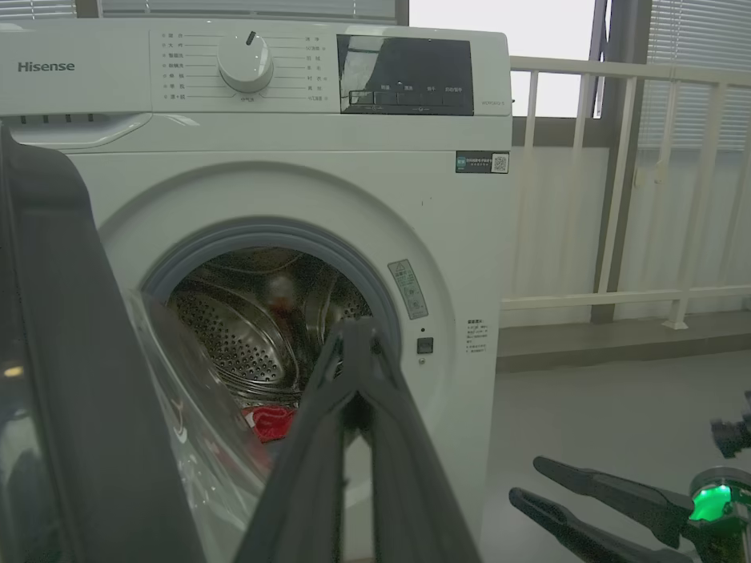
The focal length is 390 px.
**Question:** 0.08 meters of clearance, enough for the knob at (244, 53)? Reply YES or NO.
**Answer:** YES.

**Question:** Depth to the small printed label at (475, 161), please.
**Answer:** Somewhere near 44.8 centimeters.

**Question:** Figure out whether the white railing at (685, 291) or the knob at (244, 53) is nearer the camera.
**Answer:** The knob is nearer.

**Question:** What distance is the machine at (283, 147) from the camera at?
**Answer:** Looks like 41.9 centimeters.

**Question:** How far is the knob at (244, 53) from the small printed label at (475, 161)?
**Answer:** About 27.3 centimeters.

